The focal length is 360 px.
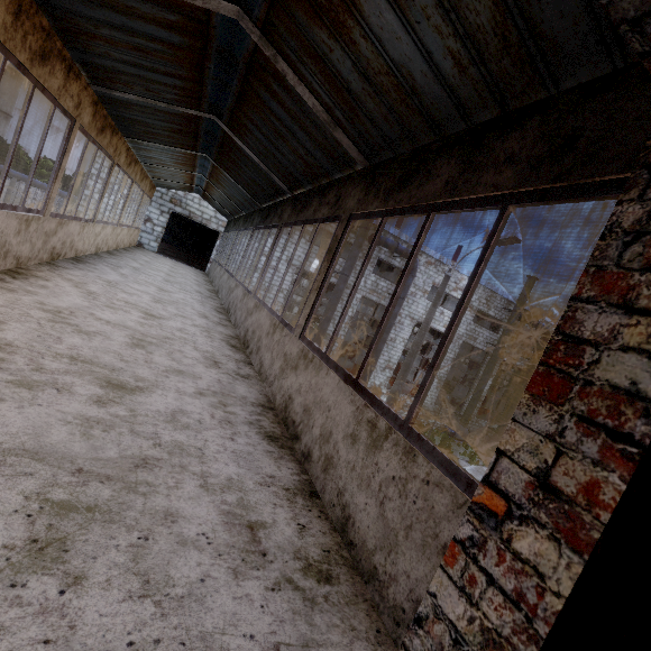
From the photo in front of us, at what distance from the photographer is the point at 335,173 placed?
486cm

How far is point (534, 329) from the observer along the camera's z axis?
28055mm

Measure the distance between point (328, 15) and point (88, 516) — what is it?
349 centimetres

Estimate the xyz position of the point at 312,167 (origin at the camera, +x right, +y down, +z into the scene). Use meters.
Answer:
(-0.18, -2.26, 5.23)

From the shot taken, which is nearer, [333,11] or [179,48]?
[333,11]

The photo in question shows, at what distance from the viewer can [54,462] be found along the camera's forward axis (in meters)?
1.95

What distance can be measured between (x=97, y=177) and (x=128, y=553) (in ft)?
27.7

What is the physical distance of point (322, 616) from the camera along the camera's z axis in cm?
166

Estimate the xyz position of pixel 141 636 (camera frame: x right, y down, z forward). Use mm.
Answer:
(-665, 1131, 1290)

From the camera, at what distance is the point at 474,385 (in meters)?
27.2

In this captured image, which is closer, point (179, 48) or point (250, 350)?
point (179, 48)

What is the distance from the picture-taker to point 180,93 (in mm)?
5496

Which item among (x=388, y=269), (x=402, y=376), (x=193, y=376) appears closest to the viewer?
(x=193, y=376)

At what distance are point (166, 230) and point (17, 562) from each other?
121 ft

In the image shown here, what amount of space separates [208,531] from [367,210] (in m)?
3.05

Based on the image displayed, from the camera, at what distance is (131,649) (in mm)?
1241

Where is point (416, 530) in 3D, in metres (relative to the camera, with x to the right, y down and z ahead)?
(0.46, 1.04, 1.78)

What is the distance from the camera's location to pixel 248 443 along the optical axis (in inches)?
118

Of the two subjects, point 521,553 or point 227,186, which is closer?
point 521,553

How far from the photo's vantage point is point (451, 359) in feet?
84.7

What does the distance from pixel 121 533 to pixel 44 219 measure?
5.93 meters

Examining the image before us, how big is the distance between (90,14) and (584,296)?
16.9 feet

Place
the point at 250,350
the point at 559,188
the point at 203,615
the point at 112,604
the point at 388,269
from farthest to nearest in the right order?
the point at 388,269
the point at 250,350
the point at 559,188
the point at 203,615
the point at 112,604
